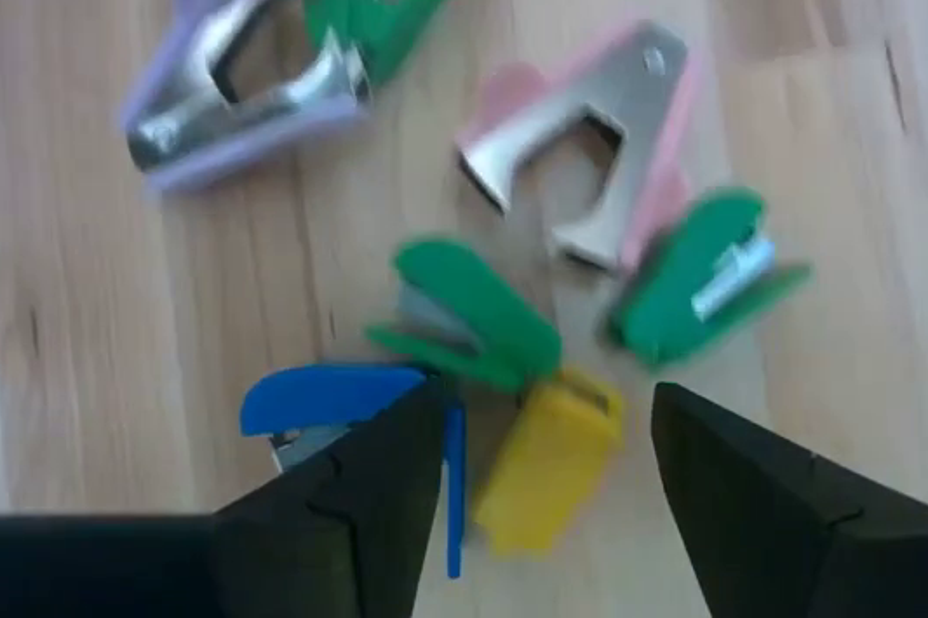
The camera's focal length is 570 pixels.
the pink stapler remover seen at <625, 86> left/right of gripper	right
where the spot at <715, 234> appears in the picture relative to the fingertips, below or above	above
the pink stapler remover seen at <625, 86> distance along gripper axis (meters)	0.03
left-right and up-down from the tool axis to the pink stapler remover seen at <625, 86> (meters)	0.02 right and 0.06 up
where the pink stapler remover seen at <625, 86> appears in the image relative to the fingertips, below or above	above
